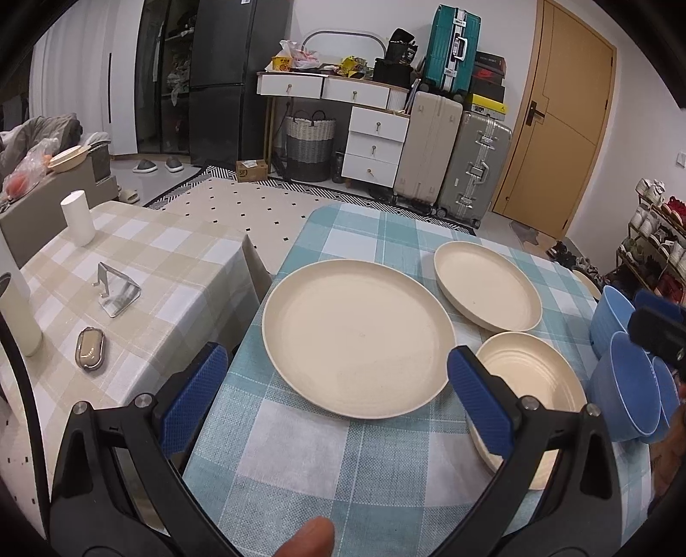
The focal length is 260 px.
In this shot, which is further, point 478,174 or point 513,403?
point 478,174

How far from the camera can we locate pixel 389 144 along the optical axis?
5.773 ft

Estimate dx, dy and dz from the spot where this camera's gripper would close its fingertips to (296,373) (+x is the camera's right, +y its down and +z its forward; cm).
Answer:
(-4.2, 8.0, 13.7)

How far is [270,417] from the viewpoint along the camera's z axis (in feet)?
0.74

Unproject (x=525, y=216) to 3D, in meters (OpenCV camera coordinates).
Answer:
(2.058, -0.560, 2.267)

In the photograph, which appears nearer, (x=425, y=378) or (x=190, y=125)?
(x=425, y=378)

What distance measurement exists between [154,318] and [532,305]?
27.62 inches

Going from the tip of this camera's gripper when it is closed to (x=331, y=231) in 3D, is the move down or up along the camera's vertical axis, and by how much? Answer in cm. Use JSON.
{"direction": "up", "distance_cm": 10.7}

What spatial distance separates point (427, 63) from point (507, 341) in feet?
6.51

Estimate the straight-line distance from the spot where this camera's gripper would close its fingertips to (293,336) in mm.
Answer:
190

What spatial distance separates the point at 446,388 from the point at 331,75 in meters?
2.00

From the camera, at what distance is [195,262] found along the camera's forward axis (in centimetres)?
53.0

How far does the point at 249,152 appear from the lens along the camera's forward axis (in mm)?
2102

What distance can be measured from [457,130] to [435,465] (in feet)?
6.48

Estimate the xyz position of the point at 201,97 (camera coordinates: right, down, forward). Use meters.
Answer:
(-1.227, -1.573, 1.807)

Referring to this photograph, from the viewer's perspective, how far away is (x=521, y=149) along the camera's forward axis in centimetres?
190.6

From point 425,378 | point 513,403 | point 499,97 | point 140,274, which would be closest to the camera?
point 513,403

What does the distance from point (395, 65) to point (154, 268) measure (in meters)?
1.93

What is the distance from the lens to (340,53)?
180.6 cm

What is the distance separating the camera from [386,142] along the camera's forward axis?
175.7 centimetres

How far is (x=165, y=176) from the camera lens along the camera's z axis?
6.573 ft

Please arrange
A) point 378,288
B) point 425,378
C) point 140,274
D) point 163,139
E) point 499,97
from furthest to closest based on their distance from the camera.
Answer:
point 163,139 > point 499,97 > point 140,274 > point 378,288 > point 425,378

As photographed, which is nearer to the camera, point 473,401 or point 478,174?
point 473,401

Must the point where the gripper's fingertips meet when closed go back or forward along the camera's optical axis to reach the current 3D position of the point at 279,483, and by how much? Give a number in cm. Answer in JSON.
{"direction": "forward", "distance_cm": 4.2}

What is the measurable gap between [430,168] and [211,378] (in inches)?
79.32

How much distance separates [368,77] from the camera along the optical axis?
158.5 centimetres

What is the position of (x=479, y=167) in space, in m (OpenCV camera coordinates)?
(1.078, -0.750, 1.647)
